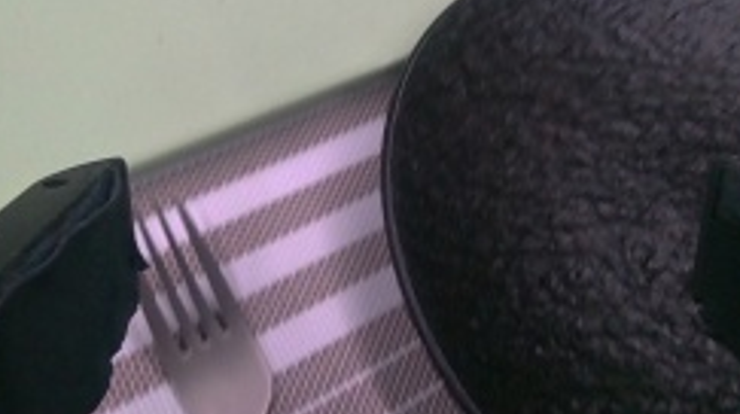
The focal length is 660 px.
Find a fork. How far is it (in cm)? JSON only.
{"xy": [208, 351], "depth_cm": 17.5}
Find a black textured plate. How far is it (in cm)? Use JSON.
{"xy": [613, 68], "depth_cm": 23.7}
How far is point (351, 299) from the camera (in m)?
0.192
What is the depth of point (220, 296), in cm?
18.2
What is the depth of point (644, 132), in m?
0.227
